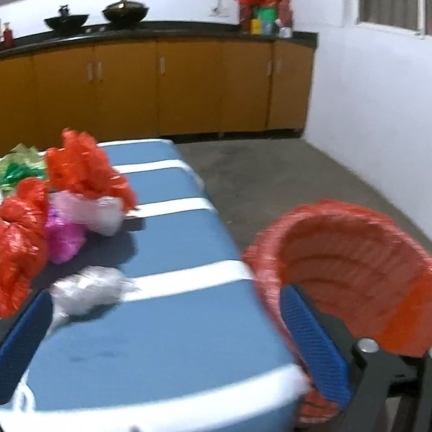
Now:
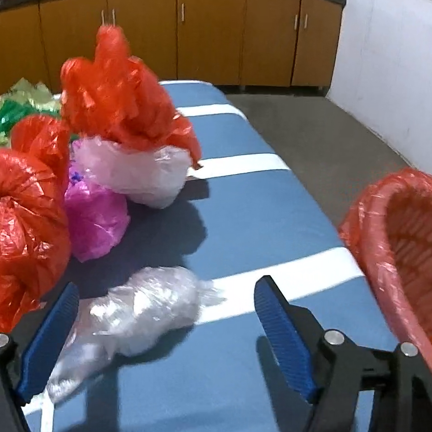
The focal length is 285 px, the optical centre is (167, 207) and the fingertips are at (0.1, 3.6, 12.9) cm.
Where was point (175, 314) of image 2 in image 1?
[104, 291]
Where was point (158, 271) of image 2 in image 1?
[96, 267]
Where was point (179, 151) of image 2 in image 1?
[113, 199]
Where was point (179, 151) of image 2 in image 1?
[112, 199]
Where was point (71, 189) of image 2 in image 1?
[49, 220]
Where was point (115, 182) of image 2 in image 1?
[74, 217]
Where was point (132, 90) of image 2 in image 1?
[83, 164]
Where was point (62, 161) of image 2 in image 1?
[45, 204]
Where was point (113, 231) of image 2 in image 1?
[74, 246]
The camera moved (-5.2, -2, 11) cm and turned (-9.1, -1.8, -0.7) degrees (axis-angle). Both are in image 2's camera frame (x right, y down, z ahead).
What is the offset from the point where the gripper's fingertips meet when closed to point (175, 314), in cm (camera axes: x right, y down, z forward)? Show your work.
In image 1: (104, 291)
Lens distortion: small
With the camera's turn undone = (104, 291) rotated by (9.1, 1.8, 0.7) degrees = (115, 243)
Shift in y = 243 - 314 = -71 px
Pixels from centre = 243 - 207 = 36 px
Depth = (focal length * move down - pixels from centre * move ahead) / shift = (285 * (-2) - 36 * 11) / (-71) = (-570 - 396) / (-71) = -966 / (-71) = 13.6 cm
Right of the camera ~ 0.4 cm
Down from the camera ~ 5.4 cm
Offset = (right, down, depth) - fingertips = (0.4, 5.4, 13.6) - (0.1, 3.6, 12.9) = (0.3, 1.8, 0.7) cm
Between the fingers? no
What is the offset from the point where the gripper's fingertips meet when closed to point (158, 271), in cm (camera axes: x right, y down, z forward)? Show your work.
In image 1: (96, 267)
Lens distortion: small
With the camera's turn undone = (96, 267) rotated by (9.1, 1.8, 0.7) degrees = (106, 220)
Shift in x = 106 - 158 = -52 px
Pixels from centre = 106 - 167 = -61 px
Depth = (focal length * move right - pixels from centre * move ahead) / shift = (285 * (-5.2) - (-61) * 11) / (-52) = (-1482 - (-671)) / (-52) = -811 / (-52) = 15.6 cm
Right of the camera = (x - centre x) * depth / focal length = (158 - 167) * 15.6 / 285 = -0.5 cm
Down from the camera = (y - centre y) * depth / focal length = (271 - 207) * 15.6 / 285 = 3.5 cm
Offset = (right, down, depth) - fingertips = (-0.5, 3.5, 15.6) - (0.1, 3.6, 12.9) = (-0.6, -0.1, 2.7) cm
Between the fingers? no
